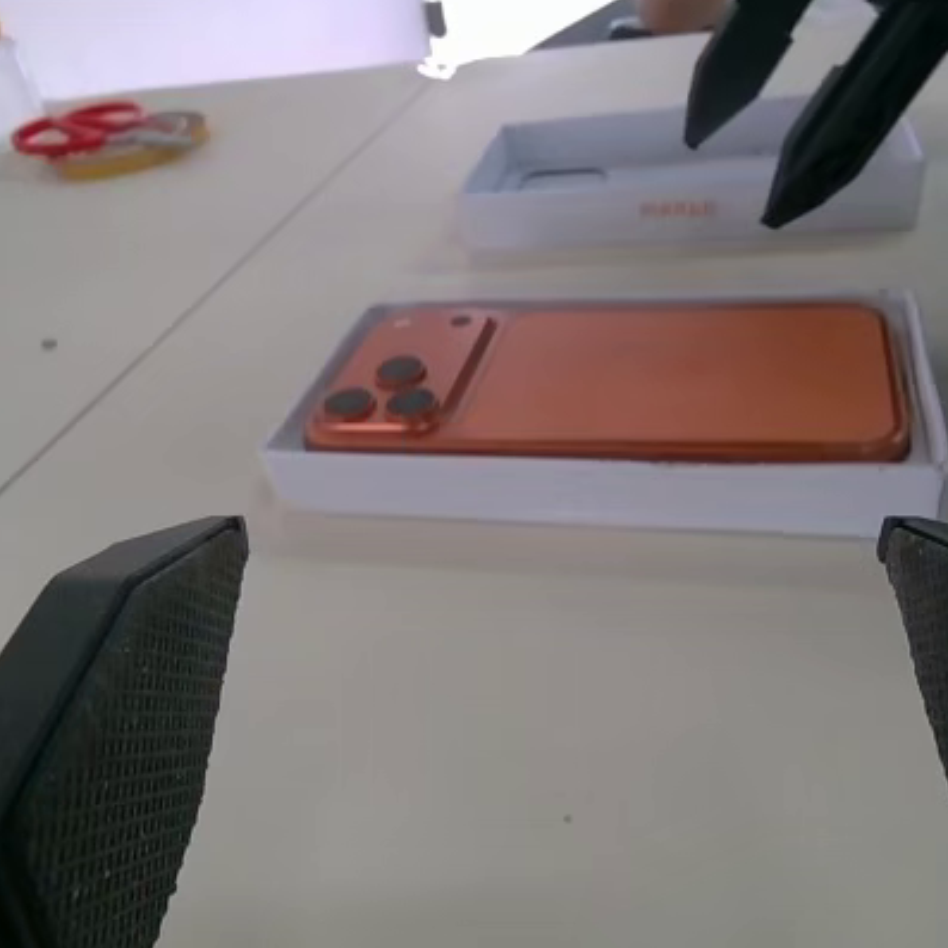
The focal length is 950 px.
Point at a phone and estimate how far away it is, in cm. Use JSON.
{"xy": [793, 378], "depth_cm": 25.3}
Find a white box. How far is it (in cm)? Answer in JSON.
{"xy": [533, 490], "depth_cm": 25.3}
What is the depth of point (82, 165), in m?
0.612
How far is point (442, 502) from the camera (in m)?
0.262
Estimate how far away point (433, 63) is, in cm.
72.3
